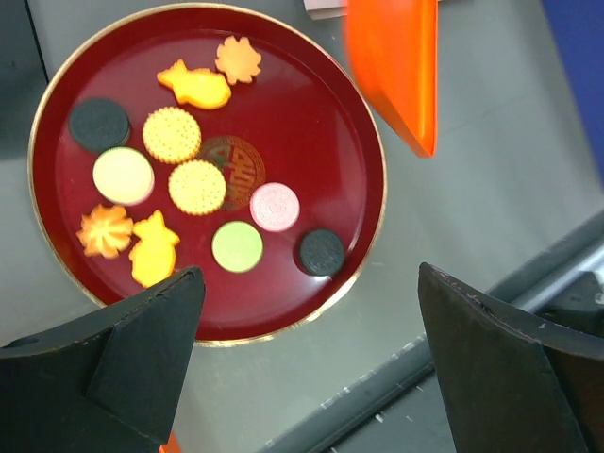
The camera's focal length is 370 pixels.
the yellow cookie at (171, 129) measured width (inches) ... 1.9
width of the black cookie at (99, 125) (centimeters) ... 4.6
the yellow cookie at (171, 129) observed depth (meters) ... 0.319
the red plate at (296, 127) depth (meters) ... 0.365
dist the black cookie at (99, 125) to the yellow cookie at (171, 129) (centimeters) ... 5.6
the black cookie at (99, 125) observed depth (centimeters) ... 30.3
